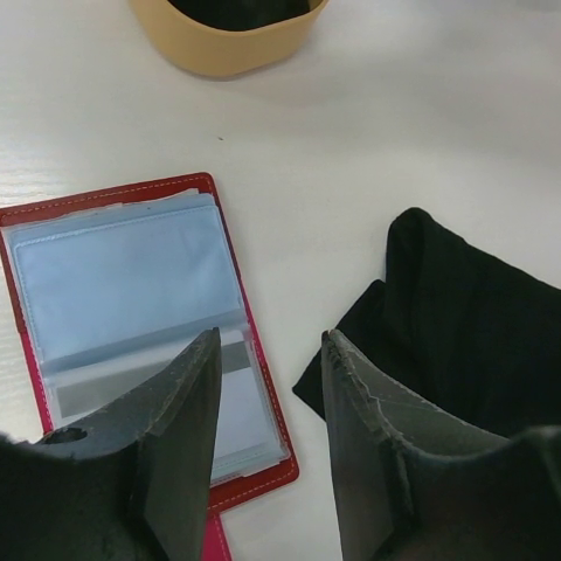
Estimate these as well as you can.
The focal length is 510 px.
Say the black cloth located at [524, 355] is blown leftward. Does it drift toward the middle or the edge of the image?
the middle
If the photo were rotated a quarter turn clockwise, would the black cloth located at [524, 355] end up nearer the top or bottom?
bottom
